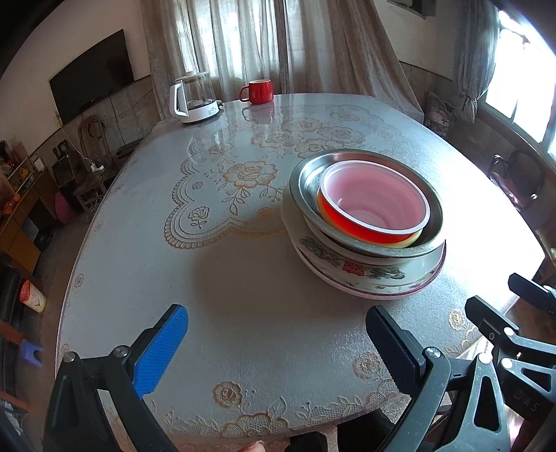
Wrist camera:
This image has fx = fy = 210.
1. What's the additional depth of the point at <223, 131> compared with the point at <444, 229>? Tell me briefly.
35.4 cm more distance.
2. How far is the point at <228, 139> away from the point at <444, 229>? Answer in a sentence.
My estimate is 49.5 cm.
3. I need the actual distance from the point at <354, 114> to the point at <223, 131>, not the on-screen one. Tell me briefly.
42.4 cm or so.
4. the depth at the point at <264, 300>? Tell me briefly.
Roughly 22.3 cm.
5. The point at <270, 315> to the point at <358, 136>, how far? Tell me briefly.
Roughly 47.9 cm in a straight line.
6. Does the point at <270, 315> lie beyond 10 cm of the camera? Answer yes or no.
Yes
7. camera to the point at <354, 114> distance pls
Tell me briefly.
About 57.9 cm.
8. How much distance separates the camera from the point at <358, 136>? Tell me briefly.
46.7 cm or so.
